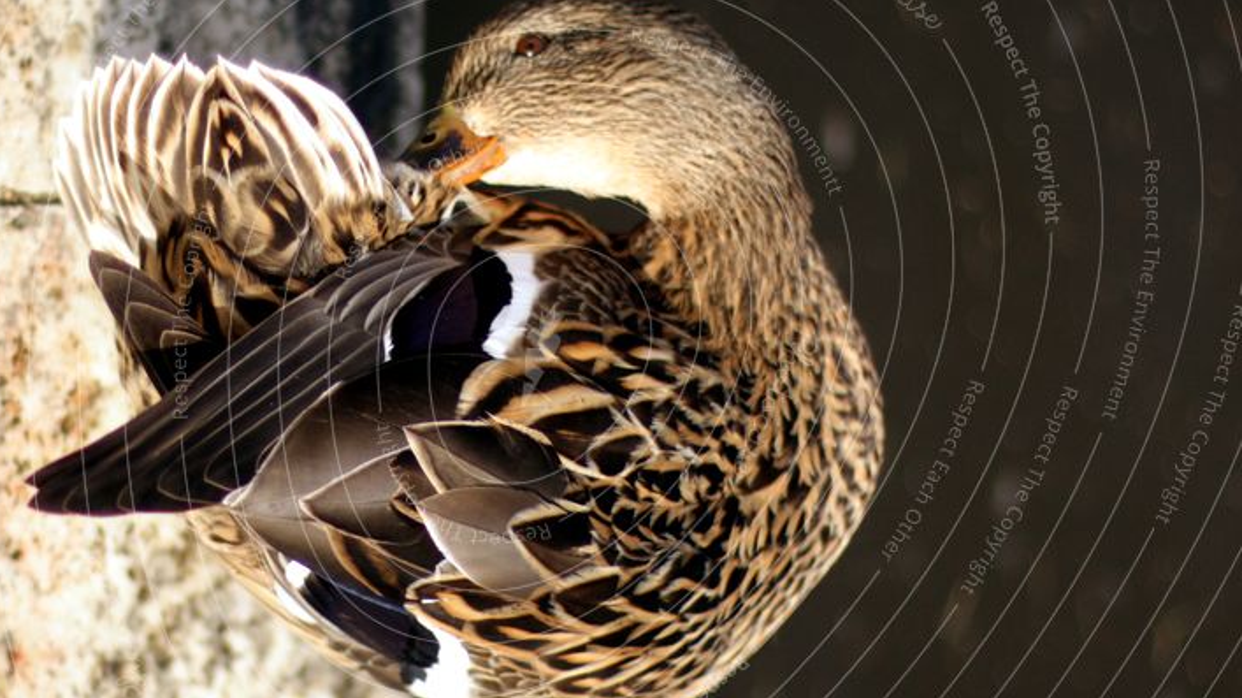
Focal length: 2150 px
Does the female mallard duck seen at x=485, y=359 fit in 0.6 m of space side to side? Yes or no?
yes
